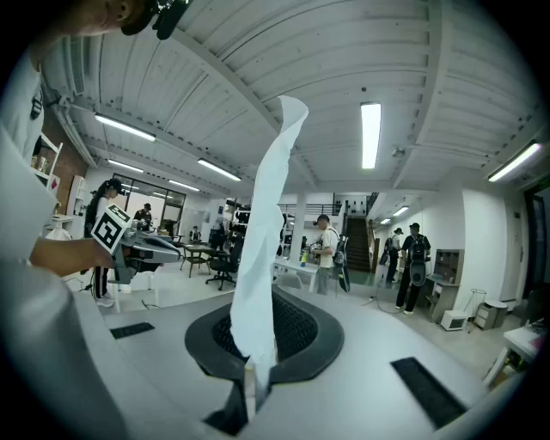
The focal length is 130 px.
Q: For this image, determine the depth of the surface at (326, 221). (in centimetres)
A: Depth: 206.2 cm.
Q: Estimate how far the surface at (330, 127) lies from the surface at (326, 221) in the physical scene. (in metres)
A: 1.462 m or so.
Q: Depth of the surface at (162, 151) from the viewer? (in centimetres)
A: The camera is 251.2 cm from the surface at (162, 151).
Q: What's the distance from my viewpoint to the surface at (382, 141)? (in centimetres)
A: That's 148.8 cm.
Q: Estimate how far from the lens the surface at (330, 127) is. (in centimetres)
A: Roughly 157.4 cm from the viewpoint.
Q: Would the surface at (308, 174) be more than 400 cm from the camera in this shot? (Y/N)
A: N.
